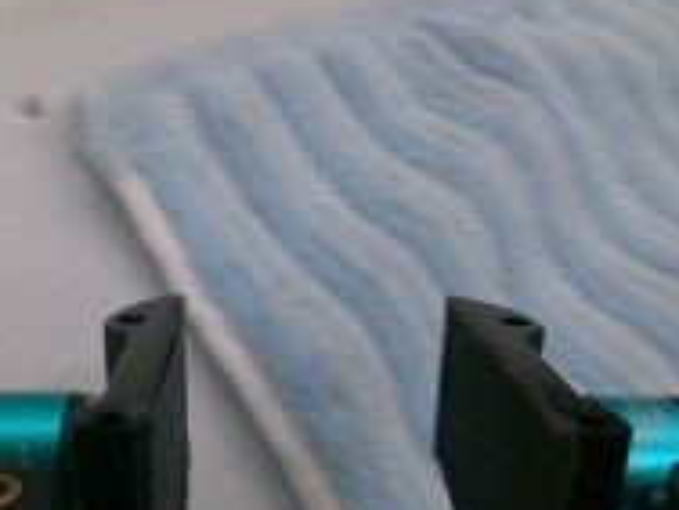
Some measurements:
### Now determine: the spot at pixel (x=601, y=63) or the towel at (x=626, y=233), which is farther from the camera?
the spot at pixel (x=601, y=63)

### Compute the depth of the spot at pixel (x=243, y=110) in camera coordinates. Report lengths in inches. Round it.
7 in

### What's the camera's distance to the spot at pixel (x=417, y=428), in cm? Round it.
14 cm

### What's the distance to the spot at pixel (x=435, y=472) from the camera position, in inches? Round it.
6 in

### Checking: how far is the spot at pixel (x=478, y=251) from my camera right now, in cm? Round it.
18 cm

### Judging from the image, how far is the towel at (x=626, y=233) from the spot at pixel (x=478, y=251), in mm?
41 mm

